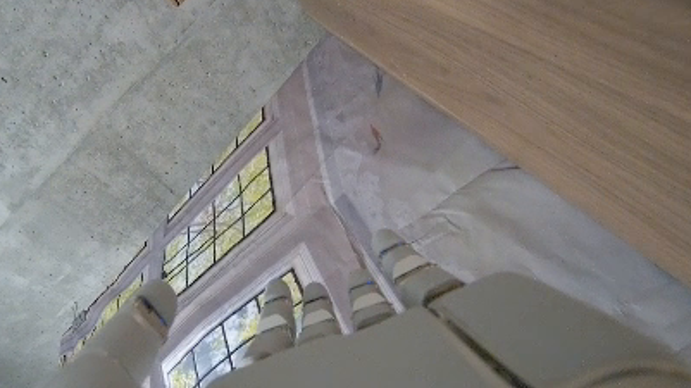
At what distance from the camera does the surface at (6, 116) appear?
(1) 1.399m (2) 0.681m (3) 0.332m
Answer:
2
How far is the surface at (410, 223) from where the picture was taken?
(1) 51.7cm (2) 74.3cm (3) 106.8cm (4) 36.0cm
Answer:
1
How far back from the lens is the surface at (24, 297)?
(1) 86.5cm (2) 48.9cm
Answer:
1
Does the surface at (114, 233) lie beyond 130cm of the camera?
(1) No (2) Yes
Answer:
1
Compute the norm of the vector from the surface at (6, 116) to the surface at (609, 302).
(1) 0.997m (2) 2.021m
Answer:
1
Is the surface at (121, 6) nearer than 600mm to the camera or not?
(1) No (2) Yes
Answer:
1
